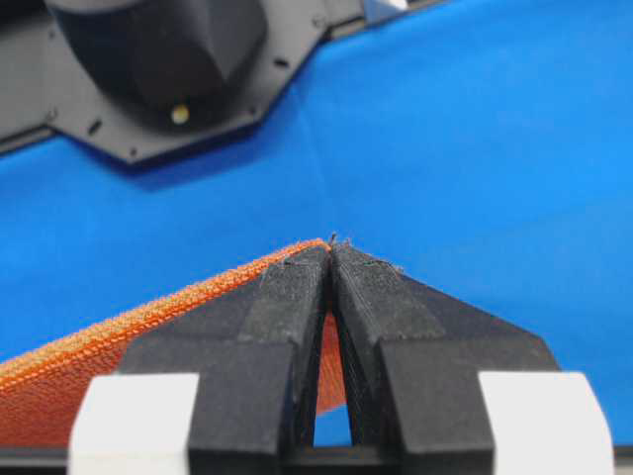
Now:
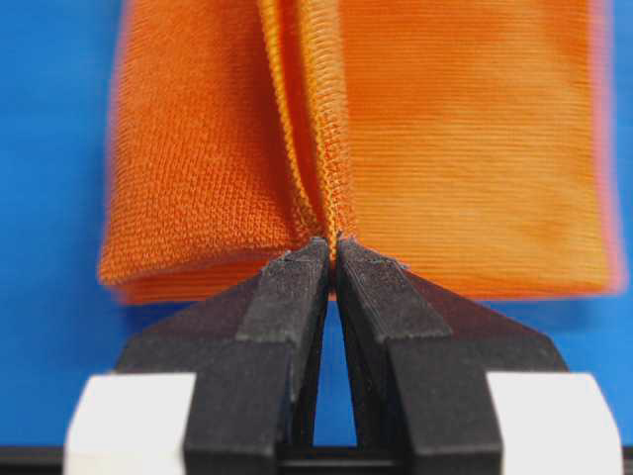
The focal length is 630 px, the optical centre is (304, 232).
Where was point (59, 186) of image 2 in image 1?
out of view
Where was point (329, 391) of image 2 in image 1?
out of view
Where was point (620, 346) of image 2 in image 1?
out of view
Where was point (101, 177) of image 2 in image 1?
out of view
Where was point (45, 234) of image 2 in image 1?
out of view
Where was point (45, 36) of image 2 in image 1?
out of view
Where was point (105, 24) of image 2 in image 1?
out of view
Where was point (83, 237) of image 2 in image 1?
out of view
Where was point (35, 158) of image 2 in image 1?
out of view
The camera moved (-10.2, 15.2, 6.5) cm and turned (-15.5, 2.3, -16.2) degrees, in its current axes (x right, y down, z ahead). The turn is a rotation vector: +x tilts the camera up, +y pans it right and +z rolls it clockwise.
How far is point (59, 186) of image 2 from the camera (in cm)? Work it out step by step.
Same point in image 1: out of view, so can't triangulate
Depth by eye ≈ 23.0 cm
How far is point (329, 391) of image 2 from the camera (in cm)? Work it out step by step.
Same point in image 1: out of view, so can't triangulate
Depth by eye ≈ 20.6 cm
